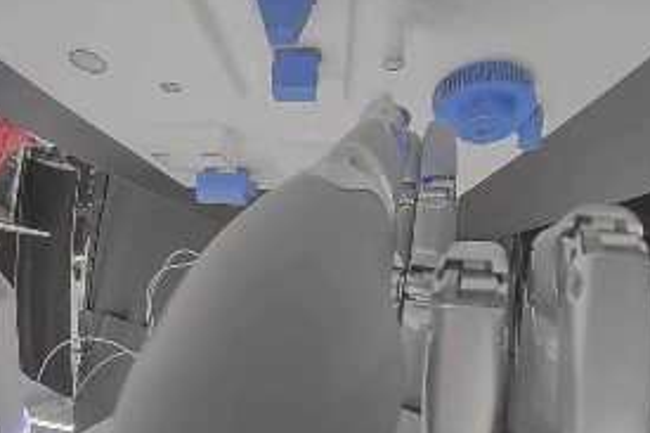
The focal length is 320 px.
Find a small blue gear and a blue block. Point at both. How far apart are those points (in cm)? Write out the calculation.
Small blue gear: at (492, 100), depth ≈ 16.0 cm
Blue block: at (296, 69), depth ≈ 14.5 cm
Difference across the image ≈ 10.7 cm
Depth difference = 16.0 - 14.5 = 1.5 cm
Straight-line distance = sqrt(difference across the image^2 + depth difference^2) = sqrt(10.7^2 + 1.5^2) = 10.8 cm
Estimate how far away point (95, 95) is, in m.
0.191
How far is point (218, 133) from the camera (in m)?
0.244
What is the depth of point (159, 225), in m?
1.229
